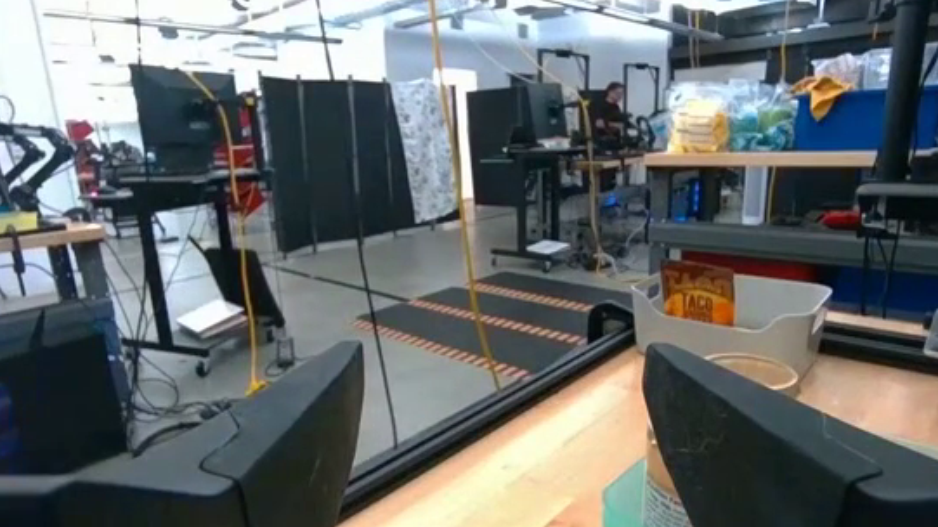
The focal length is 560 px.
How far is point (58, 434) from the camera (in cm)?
192.5
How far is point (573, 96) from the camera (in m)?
4.52
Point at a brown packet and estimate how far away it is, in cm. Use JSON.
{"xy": [697, 283], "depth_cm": 60.9}
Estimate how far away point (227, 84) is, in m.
2.73
